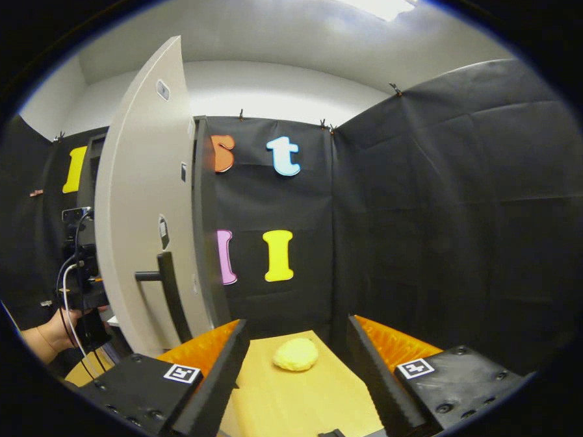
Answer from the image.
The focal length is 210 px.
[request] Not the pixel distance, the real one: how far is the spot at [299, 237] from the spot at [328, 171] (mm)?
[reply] Around 517 mm
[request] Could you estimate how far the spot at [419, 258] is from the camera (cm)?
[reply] Around 68.1 cm
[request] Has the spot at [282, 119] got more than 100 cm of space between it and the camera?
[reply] Yes
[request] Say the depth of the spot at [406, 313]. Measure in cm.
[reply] Around 70.1 cm
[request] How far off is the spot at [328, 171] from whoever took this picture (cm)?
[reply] Around 129.5 cm
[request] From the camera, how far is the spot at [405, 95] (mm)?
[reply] Around 657 mm
